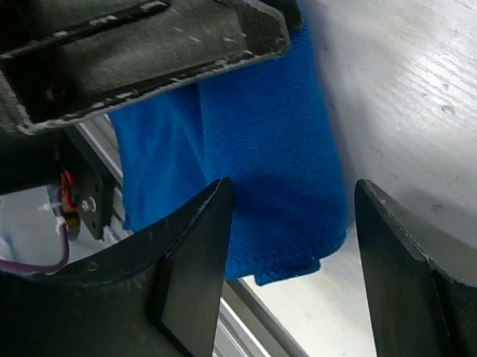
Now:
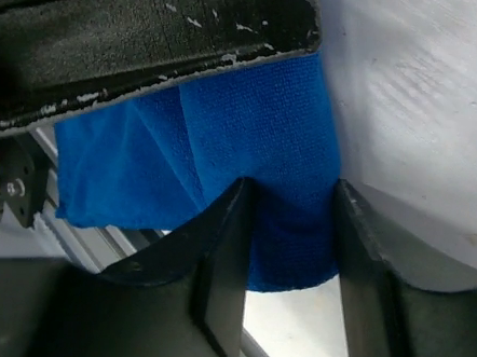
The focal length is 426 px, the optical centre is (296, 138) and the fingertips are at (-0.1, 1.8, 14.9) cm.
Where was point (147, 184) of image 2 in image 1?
[189, 189]
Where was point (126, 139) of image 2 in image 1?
[173, 153]
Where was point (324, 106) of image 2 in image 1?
[318, 100]
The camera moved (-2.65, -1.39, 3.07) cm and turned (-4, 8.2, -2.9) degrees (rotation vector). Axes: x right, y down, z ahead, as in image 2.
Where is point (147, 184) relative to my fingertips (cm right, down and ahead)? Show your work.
Same point in image 1: (189, 189)
Lens distortion: small
With the camera's turn undone = (189, 189) rotated by (4, -8.2, 2.9) degrees = (120, 153)
Disparity in y = 153 - 184 = -31 px
Pixels from centre = 153 - 138 = 15 px
Depth = (focal length * move down - pixels from centre * move ahead) / disparity = (426 * (-1.39) - 15 * 3.07) / (-31) = (-592.14 - 46.05) / (-31) = -638.19 / (-31) = 20.6 cm
Right of the camera = (x - centre x) * depth / focal length = (147 - 296) * 20.6 / 426 = -7.2 cm
Down from the camera = (y - centre y) * depth / focal length = (184 - 138) * 20.6 / 426 = 2.2 cm
From the fingertips = (right, down, depth) - fingertips = (-7.2, 2.2, 20.6) - (-0.1, 1.8, 14.9) = (-7.1, 0.4, 5.7) cm
Would the fingertips close on that exact spot? no
